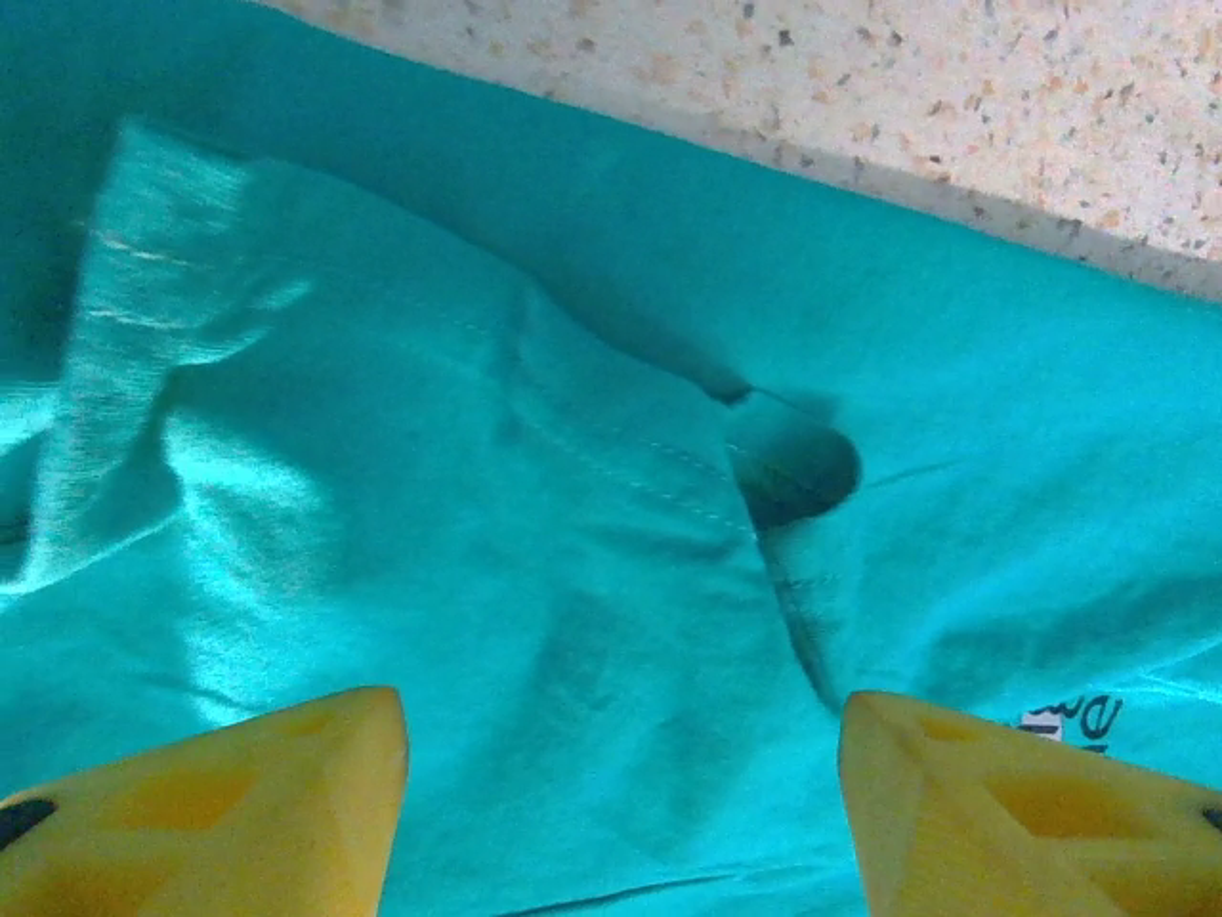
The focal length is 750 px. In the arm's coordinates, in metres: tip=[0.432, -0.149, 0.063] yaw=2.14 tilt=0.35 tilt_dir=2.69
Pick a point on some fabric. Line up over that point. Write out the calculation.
Fabric: pixel (617, 440)
Going straight down, the gripper lands at: (540, 559)
Offset right in the picture ≈ 0.013 m
Offset up in the picture ≈ 0.025 m
Picture right, in the arm's axes = (cos(yaw), sin(yaw)) = (cos(2.14), sin(2.14)) = (-0.539, 0.842)
Picture up, in the arm's axes = (-sin(yaw), cos(yaw)) = (-0.842, -0.539)
Move = offset right × picture right + offset up × picture up = 0.013 × (-0.539, 0.842) + 0.025 × (-0.842, -0.539) = (-0.028, -0.003) m
Goal = tip + move = (0.432, -0.149) + (-0.028, -0.003) = (0.404, -0.152) m
Length of the move = √((-0.028)² + (-0.003)²) = 0.028 m
Lined up already (within 0.02 m)? 0.028 ≥ 0.02, so no
